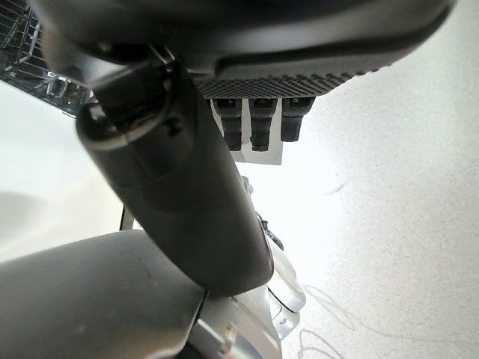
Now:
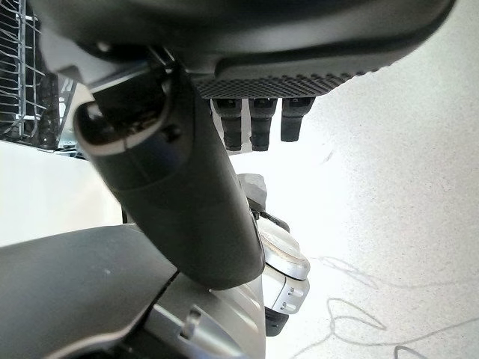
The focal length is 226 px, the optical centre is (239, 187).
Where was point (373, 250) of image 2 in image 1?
[359, 289]
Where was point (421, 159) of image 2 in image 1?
[427, 213]
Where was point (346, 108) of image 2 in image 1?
[367, 145]
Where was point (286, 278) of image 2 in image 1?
[282, 306]
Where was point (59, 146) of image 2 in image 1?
hidden
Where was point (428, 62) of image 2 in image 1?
[455, 121]
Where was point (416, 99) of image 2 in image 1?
[435, 154]
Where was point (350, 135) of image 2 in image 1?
[365, 172]
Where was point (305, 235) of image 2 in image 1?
[298, 258]
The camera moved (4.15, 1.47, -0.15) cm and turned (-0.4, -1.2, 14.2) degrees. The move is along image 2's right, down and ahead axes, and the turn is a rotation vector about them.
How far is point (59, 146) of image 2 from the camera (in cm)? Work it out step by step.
Match in image 1: hidden, so can't triangulate
Depth by eye ≈ 52.7 cm
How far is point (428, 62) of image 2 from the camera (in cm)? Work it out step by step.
Match in image 1: (455, 121)
Lens distortion: small
Without the rotation = (455, 121) rotated by (0.4, 1.2, -14.2) degrees = (441, 65)
Shift in x = 441 − 428 = 13 px
Pixels from centre = 441 − 239 = 202 px
Depth = (focal length × move right − pixels from centre × move ahead) ÷ shift = (226 × 4.15 − 202 × (-0.15)) ÷ 13 = (937.9 − (-30.3)) ÷ 13 = 968.2 ÷ 13 = 74.5 cm
